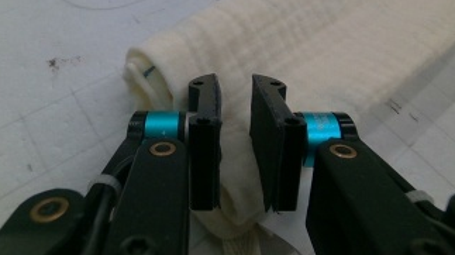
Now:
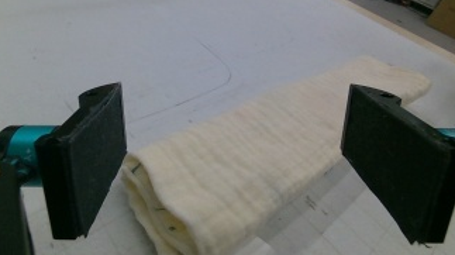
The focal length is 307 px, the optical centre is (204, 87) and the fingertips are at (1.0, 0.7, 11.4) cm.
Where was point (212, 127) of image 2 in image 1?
[255, 0]
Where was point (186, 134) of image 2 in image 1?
[216, 12]
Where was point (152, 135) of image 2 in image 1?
[165, 19]
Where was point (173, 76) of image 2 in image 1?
out of view
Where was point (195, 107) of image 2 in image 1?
out of view
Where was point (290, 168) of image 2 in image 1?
[368, 70]
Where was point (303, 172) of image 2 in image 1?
[390, 72]
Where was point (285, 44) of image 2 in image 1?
out of view
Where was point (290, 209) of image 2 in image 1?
[368, 118]
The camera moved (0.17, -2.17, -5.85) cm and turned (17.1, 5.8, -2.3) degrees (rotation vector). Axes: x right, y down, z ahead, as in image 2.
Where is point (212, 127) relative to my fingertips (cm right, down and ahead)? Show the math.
Same point in image 1: (255, 0)
Lens distortion: small
With the camera's turn undone = (255, 0) rotated by (-17.1, -5.8, 2.3) degrees = (223, 96)
Disparity in y = 96 - 127 = -31 px
Pixels from centre = 96 - 87 = 9 px
Depth = (focal length * move down - pixels from centre * move ahead) / disparity = (307 * (-2.17) - 9 * (-5.85)) / (-31) = (-666.19 - (-52.65)) / (-31) = -613.54 / (-31) = 19.8 cm
Right of the camera = (x - centre x) * depth / focal length = (212 - 204) * 19.8 / 307 = 0.5 cm
Down from the camera = (y - centre y) * depth / focal length = (127 - 87) * 19.8 / 307 = 2.6 cm
Offset = (right, down, depth) - fingertips = (0.5, 2.6, 19.8) - (1.0, 0.7, 11.4) = (-0.5, 1.9, 8.4) cm
Is that point where the fingertips would close? no
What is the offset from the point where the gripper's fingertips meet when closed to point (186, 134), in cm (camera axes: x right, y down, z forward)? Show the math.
Same point in image 1: (216, 12)
Lens distortion: small
With the camera's turn undone = (216, 12) rotated by (-17.1, -5.8, 2.3) degrees = (186, 105)
Disparity in y = 105 - 134 = -29 px
Pixels from centre = 105 - 87 = 18 px
Depth = (focal length * move down - pixels from centre * move ahead) / disparity = (307 * (-2.17) - 18 * (-5.85)) / (-29) = (-666.19 - (-105.3)) / (-29) = -560.89 / (-29) = 19.3 cm
Right of the camera = (x - centre x) * depth / focal length = (186 - 204) * 19.3 / 307 = -1.1 cm
Down from the camera = (y - centre y) * depth / focal length = (134 - 87) * 19.3 / 307 = 3.0 cm
Offset = (right, down, depth) - fingertips = (-1.1, 3.0, 19.3) - (1.0, 0.7, 11.4) = (-2.1, 2.3, 7.9) cm
Is that point where the fingertips would close? no
